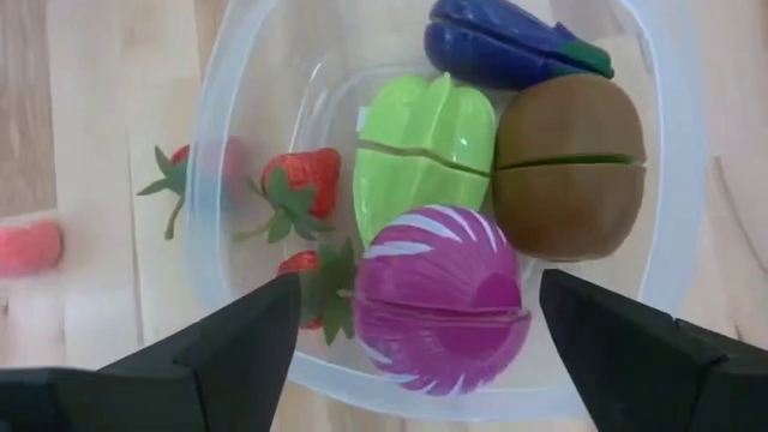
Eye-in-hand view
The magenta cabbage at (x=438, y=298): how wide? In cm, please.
4.6
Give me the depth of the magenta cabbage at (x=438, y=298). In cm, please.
9.9
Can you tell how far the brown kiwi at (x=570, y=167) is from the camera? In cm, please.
12.1
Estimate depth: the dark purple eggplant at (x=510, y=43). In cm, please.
14.6
